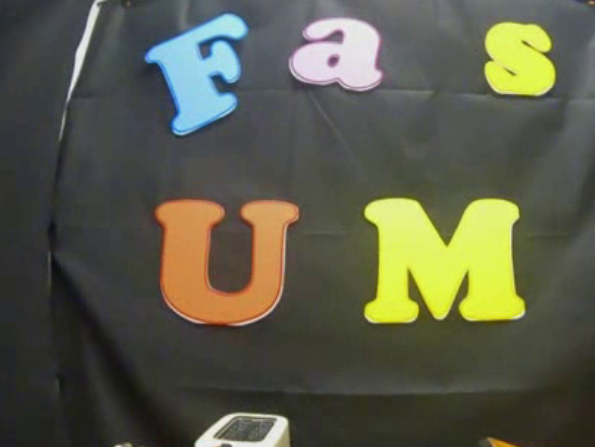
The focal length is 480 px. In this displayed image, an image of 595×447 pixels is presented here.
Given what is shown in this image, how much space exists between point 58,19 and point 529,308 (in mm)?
1485

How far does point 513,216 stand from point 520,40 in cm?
58.6

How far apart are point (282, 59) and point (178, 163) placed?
1.334 ft

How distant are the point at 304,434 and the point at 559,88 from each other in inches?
45.23

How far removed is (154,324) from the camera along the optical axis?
3.269 ft

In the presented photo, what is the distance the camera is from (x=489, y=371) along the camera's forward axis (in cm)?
89.6

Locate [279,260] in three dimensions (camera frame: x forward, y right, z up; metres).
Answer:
(1.025, -0.040, -0.093)

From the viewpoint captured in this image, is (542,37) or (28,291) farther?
(542,37)

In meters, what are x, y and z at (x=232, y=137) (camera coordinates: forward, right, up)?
(1.114, -0.159, 0.235)

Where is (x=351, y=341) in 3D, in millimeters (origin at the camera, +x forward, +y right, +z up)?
(963, 112, -285)

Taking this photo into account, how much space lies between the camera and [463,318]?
0.946 meters

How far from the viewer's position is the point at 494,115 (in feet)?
3.446

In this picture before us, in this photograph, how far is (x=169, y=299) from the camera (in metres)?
1.010

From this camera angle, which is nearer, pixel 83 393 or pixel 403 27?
pixel 83 393

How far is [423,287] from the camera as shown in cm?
97.5

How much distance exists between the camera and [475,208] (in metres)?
0.994

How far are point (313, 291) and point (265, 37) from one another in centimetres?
77.7

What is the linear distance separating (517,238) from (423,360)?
0.377 metres

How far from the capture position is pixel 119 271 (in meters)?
1.034

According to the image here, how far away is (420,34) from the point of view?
1147 millimetres
